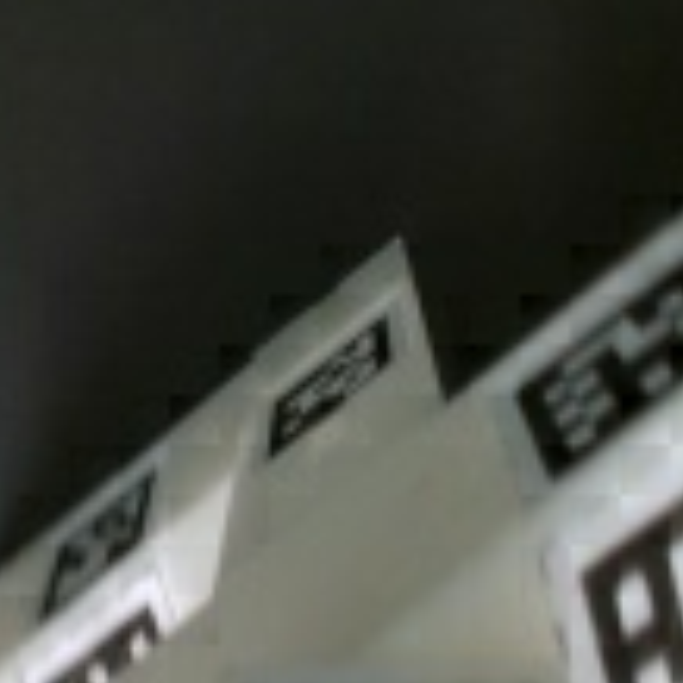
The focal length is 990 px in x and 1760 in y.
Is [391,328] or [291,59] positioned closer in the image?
[391,328]

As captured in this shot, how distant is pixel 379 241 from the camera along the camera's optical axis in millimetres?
185

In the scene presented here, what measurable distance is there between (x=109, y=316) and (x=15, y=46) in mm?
32

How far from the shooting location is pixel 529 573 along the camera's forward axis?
0.089 metres

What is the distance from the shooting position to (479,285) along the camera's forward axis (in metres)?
0.186

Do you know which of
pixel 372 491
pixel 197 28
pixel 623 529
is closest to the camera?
pixel 623 529

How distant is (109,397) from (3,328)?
0.068 ft

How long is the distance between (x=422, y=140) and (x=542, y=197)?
0.075 ft

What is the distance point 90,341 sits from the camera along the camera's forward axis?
187mm

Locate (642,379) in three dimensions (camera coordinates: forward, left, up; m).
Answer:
(0.096, -0.029, -0.002)

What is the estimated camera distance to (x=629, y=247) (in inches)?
7.32

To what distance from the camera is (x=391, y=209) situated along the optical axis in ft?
0.605

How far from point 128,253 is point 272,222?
0.027 meters

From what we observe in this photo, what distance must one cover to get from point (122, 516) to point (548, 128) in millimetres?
87

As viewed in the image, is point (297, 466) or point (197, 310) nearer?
point (297, 466)

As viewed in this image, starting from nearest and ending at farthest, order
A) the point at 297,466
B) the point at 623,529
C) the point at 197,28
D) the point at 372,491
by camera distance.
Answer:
the point at 623,529 → the point at 372,491 → the point at 297,466 → the point at 197,28

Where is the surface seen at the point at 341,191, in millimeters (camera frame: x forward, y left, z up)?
(184, 0, 16)

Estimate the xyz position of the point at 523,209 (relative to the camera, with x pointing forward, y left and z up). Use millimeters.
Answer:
(185, -34, 14)

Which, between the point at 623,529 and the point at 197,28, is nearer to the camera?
the point at 623,529

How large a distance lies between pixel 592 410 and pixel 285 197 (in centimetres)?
9.5

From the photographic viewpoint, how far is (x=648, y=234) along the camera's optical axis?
18.6 centimetres

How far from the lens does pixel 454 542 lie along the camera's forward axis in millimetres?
95

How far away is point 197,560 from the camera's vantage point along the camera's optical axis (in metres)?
0.164
